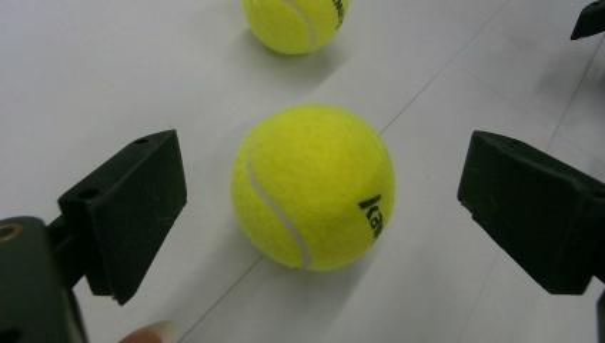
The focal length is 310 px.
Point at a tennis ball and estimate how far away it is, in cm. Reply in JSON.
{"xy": [314, 177], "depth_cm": 9.7}
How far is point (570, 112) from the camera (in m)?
0.242
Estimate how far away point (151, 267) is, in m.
0.133
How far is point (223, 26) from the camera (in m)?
0.215
